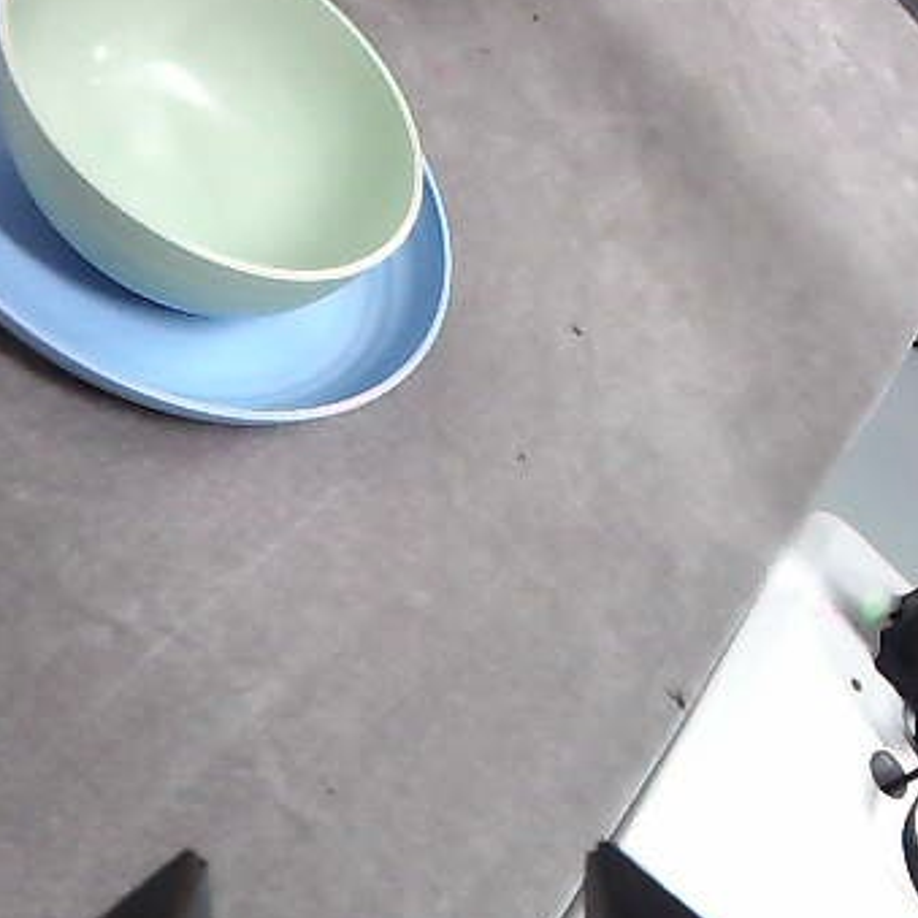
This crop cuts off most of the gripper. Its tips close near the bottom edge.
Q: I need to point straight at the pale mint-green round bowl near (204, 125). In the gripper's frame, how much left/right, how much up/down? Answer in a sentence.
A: It's 7.1 centimetres to the left and 7.2 centimetres up in the gripper's frame.
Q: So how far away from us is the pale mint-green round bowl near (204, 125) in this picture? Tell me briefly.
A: I'd say 43.8 centimetres.
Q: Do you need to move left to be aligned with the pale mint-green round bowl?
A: yes
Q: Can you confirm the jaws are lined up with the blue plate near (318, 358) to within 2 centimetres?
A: no
